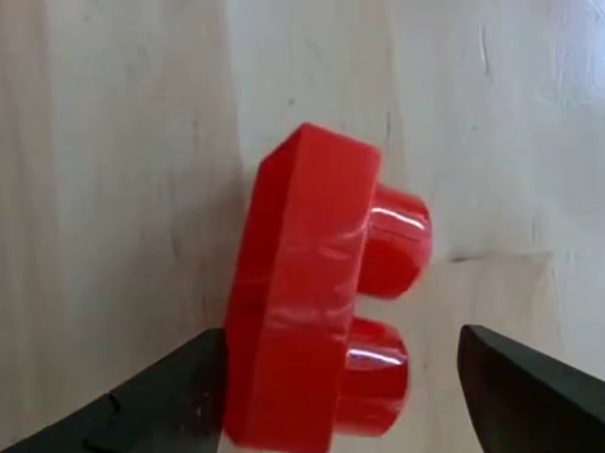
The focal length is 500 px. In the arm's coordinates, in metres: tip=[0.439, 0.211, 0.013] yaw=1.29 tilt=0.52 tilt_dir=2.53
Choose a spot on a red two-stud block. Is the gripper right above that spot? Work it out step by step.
Red two-stud block: pixel (338, 230)
Where the gripper would land: (355, 355)
Offset right in the picture ≈ -0.008 m
Offset up in the picture ≈ 0.025 m
Picture right, in the arm's axes = (cos(yaw), sin(yaw)) = (cos(1.29), sin(1.29)) = (0.277, 0.961)
Picture up, in the arm's axes = (-sin(yaw), cos(yaw)) = (-0.961, 0.277)
Move = offset right * picture right + offset up * picture up = -0.008 * (0.277, 0.961) + 0.025 * (-0.961, 0.277) = (-0.026, -0.001) m
Goal = tip + move = (0.439, 0.211) + (-0.026, -0.001) = (0.413, 0.210) m
Distance to move = sqrt((-0.026)^2 + (-0.001)^2) = 0.026 m
Lined up (within 0.02 m)? 0.026 >= 0.02, so no
